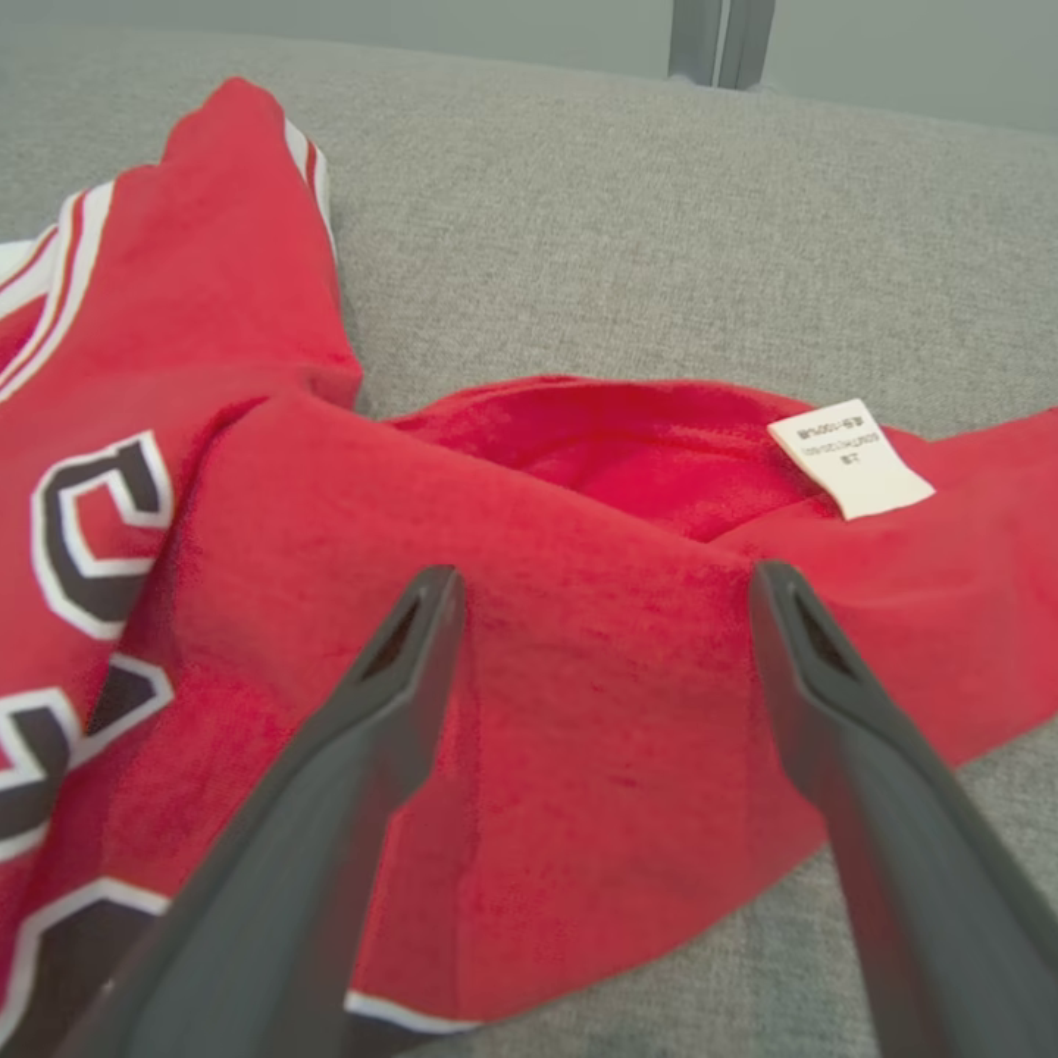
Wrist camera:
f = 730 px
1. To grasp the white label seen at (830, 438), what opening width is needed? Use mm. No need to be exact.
The white label seen at (830, 438) is approximately 29 mm in width.
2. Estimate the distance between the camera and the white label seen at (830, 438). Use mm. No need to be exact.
Relative to the camera, the white label seen at (830, 438) sits at a depth of 167 mm.
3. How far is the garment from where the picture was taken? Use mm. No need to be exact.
Measured from the camera, the garment is 109 mm away.
